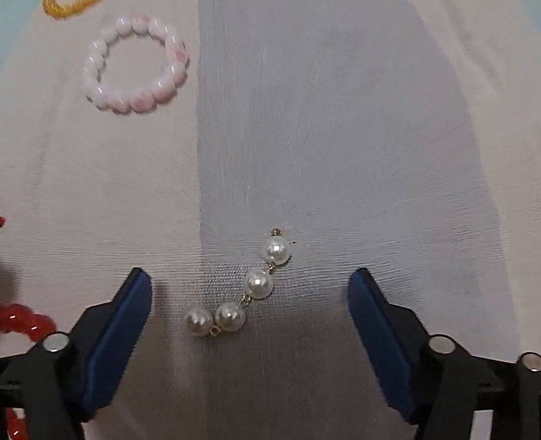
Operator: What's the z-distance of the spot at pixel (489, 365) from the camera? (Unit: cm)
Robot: 7.3
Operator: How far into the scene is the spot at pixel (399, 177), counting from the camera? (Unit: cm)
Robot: 15.0
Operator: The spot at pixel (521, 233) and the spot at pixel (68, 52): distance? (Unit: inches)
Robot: 11.2
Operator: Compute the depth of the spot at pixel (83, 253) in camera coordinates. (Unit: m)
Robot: 0.136
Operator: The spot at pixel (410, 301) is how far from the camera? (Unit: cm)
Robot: 13.3
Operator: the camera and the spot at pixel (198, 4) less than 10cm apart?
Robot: No
